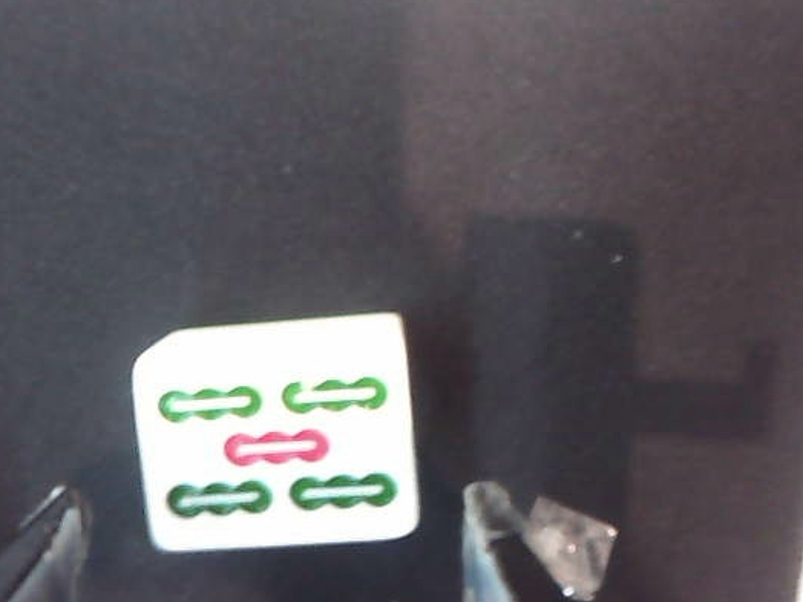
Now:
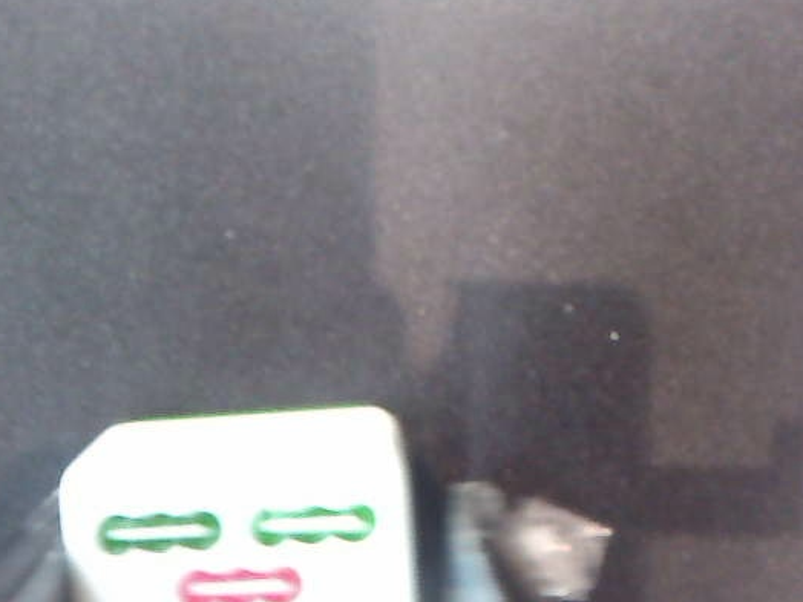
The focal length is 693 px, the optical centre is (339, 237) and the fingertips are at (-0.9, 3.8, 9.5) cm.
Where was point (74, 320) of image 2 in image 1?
[156, 241]
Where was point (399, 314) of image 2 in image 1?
[430, 238]
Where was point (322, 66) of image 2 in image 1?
[368, 24]
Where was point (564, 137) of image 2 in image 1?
[578, 84]
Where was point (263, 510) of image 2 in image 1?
[294, 385]
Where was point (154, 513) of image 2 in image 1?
[203, 389]
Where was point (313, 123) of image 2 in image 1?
[359, 73]
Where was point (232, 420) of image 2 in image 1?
[270, 327]
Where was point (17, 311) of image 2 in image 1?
[109, 232]
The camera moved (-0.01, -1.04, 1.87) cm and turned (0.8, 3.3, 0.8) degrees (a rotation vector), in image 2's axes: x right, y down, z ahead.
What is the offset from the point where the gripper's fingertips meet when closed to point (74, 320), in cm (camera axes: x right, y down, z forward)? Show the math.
Match in image 1: (156, 241)
Lens distortion: small
With the camera's turn undone = (156, 241) rotated by (-0.8, -3.3, -0.8) degrees = (113, 254)
Disparity in y = 254 − 320 = -66 px
Pixels from centre = 254 − 237 = 17 px
Depth = (focal length × move down − pixels from centre × move ahead) ÷ disparity = (693 × (-1.04) − 17 × 1.87) ÷ (-66) = (-720.72 − 31.79) ÷ (-66) = -752.51 ÷ (-66) = 11.4 cm
Right of the camera = (x − centre x) × depth ÷ focal length = (74 − 339) × 11.4 ÷ 693 = -4.4 cm
Down from the camera = (y − centre y) × depth ÷ focal length = (320 − 237) × 11.4 ÷ 693 = 1.4 cm
From the fingertips = (right, down, depth) − fingertips = (-4.4, 1.4, 11.4) − (-0.9, 3.8, 9.5) = (-3.5, -2.4, 1.9) cm
Between the fingers? no
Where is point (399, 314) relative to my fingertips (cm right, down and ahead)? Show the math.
Match in image 1: (430, 238)
Lens distortion: small
With the camera's turn undone = (430, 238) rotated by (-0.8, -3.3, -0.8) degrees = (390, 247)
Disparity in y = 247 − 314 = -67 px
Pixels from centre = 247 − 237 = 10 px
Depth = (focal length × move down − pixels from centre × move ahead) ÷ disparity = (693 × (-1.04) − 10 × 1.87) ÷ (-67) = (-720.72 − 18.7) ÷ (-67) = -739.42 ÷ (-67) = 11.0 cm
Right of the camera = (x − centre x) × depth ÷ focal length = (399 − 339) × 11.0 ÷ 693 = 1.0 cm
Down from the camera = (y − centre y) × depth ÷ focal length = (314 − 237) × 11.0 ÷ 693 = 1.2 cm
From the fingertips = (right, down, depth) − fingertips = (1.0, 1.2, 11.0) − (-0.9, 3.8, 9.5) = (1.9, -2.6, 1.5) cm
Between the fingers? no
